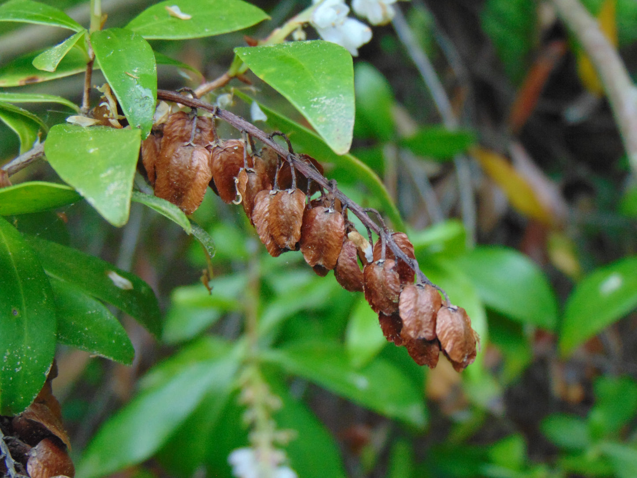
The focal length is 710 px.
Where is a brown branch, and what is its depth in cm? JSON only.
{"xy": [300, 169], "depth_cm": 12.4}
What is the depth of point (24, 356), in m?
0.121
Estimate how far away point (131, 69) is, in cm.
12.3
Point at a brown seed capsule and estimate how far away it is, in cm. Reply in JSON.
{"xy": [322, 237], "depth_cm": 12.1}
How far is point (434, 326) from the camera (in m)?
0.117
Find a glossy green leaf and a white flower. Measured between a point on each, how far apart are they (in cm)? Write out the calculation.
Glossy green leaf: pixel (330, 157), depth ≈ 15.3 cm
White flower: pixel (347, 34), depth ≈ 15.9 cm
Offset across the image ≈ 2.8 cm
Depth offset = 15.9 − 15.3 = 0.6 cm
Straight-line distance = √(offset across the image² + depth offset²) = √(2.8² + 0.6²) = 2.9 cm
